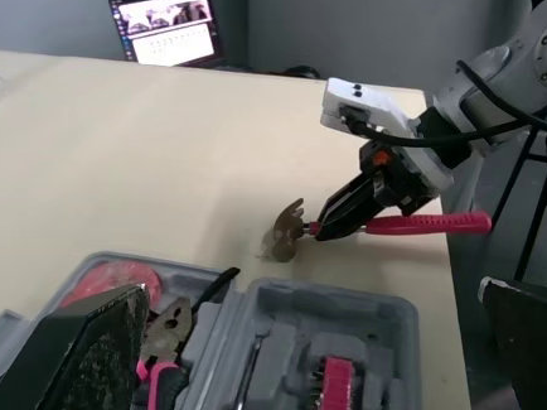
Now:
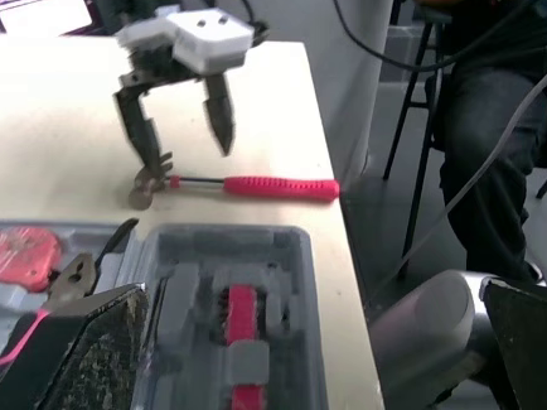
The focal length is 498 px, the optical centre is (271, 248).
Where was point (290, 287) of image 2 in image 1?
[391, 366]
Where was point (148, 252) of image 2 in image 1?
[245, 306]
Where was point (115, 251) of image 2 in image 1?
[213, 300]
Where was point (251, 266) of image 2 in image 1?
[352, 338]
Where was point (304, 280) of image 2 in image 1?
[408, 362]
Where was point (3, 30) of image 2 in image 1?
[134, 58]
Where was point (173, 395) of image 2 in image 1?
out of view
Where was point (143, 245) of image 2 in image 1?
[241, 297]
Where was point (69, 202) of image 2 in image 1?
[175, 239]
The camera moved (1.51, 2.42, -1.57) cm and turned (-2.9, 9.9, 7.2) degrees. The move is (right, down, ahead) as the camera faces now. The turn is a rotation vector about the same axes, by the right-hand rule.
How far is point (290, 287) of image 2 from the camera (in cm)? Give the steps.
Same point in image 1: (391, 366)
Lens distortion: small
Without the rotation = (391, 366) rotated by (2.9, -9.9, -7.2) degrees = (314, 327)
Disparity in y = 327 - 287 = 40 px
Pixels from centre = 327 - 248 = 79 px
Depth = (focal length * move down - pixels from centre * move ahead) / disparity = (498 * 2.42 - 79 * (-1.57)) / 40 = (1205.16 - (-124.03)) / 40 = 1329.19 / 40 = 33.2 cm
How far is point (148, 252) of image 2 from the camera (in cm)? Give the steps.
Same point in image 1: (245, 306)
Lens distortion: small
Without the rotation = (245, 306) rotated by (2.9, -9.9, -7.2) degrees = (164, 290)
Disparity in y = 290 - 252 = 38 px
Pixels from centre = 290 - 248 = 42 px
Depth = (focal length * move down - pixels from centre * move ahead) / disparity = (498 * 2.42 - 42 * (-1.57)) / 38 = (1205.16 - (-65.94)) / 38 = 1271.1 / 38 = 33.4 cm
